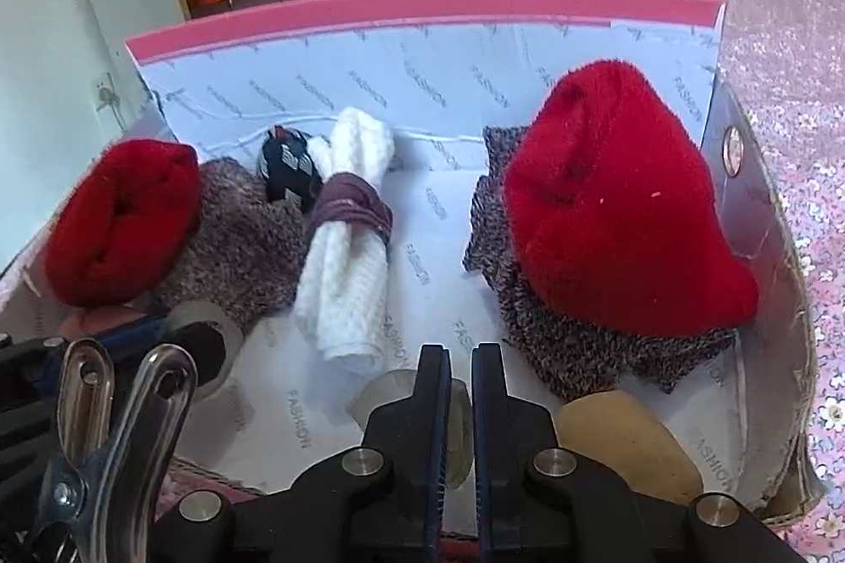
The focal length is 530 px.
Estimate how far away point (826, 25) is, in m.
0.37
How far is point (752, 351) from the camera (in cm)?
13.7
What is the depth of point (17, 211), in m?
0.95
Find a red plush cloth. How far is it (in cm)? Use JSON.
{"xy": [619, 243], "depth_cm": 13.0}
